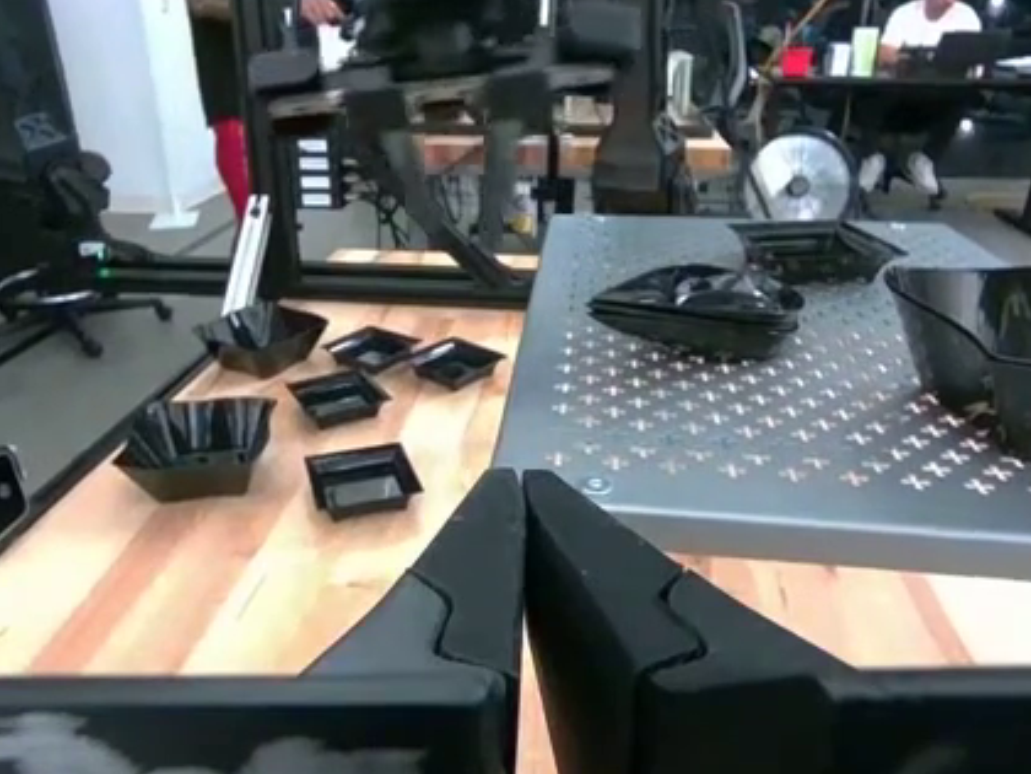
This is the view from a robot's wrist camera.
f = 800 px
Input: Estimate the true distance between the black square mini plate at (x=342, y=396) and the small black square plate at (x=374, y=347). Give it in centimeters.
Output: Roughly 9.8 cm.
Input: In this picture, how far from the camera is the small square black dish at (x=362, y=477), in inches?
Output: Roughly 19.0 in.
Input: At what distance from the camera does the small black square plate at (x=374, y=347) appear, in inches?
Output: Roughly 26.5 in.
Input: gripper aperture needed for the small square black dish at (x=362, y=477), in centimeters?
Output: Roughly 6.1 cm.
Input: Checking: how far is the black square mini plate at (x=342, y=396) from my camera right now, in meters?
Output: Roughly 0.585 m.
